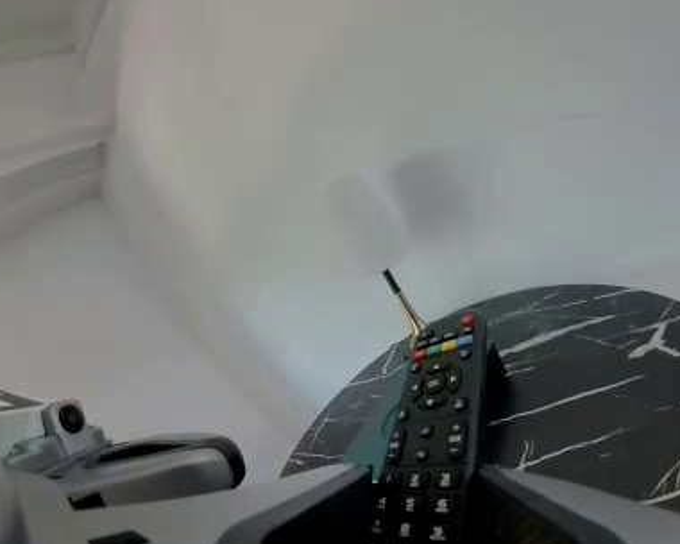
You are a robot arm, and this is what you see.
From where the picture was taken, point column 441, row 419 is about 9.8 cm away.
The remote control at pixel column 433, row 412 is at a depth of 10.2 cm.
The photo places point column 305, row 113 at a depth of 63.7 cm.
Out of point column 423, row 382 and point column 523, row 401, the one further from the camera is point column 523, row 401.
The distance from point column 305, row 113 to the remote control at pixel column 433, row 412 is 69.8 cm.
